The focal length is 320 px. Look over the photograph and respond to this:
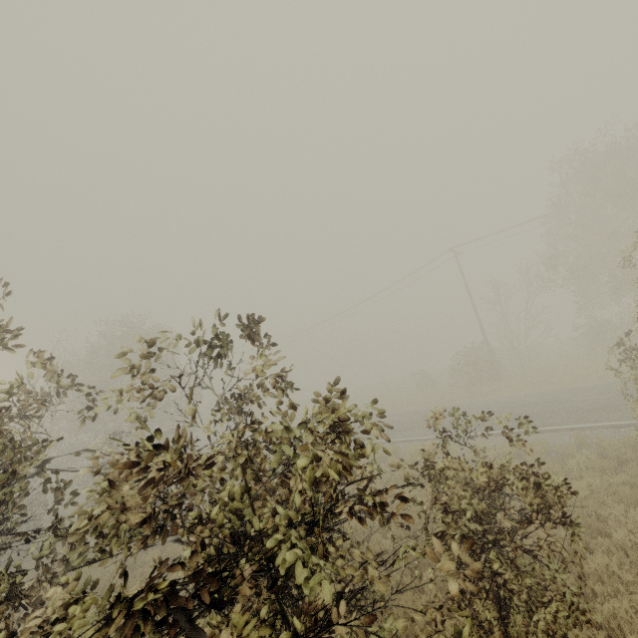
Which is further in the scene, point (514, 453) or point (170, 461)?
point (514, 453)

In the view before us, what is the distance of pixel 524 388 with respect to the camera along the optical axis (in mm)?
21812

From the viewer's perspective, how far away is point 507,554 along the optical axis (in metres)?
3.84

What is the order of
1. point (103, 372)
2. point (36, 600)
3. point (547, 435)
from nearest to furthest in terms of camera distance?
point (36, 600)
point (547, 435)
point (103, 372)

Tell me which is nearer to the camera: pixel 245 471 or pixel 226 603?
pixel 226 603

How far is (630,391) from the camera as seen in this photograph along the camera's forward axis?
14.4 metres

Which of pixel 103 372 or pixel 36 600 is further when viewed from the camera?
pixel 103 372

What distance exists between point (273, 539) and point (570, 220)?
30.0m

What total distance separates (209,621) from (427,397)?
28289mm

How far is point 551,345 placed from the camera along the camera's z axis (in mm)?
33312

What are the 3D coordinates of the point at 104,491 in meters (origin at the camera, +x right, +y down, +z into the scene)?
(-2.01, 1.62, 2.98)

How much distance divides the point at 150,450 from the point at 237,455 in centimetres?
130

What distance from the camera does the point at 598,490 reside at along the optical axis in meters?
8.23

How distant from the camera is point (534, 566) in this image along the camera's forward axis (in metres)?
4.08

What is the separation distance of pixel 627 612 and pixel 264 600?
6.65 metres

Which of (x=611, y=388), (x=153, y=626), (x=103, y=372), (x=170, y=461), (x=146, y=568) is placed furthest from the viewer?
(x=103, y=372)

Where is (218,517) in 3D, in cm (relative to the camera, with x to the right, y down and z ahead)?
(-71, 140, 225)

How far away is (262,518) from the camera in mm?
3115

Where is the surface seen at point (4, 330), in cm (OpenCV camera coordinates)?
(-423, 15, 429)

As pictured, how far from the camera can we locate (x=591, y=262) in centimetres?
2127

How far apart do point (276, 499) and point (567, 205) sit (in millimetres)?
27194

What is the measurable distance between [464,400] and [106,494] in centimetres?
2515
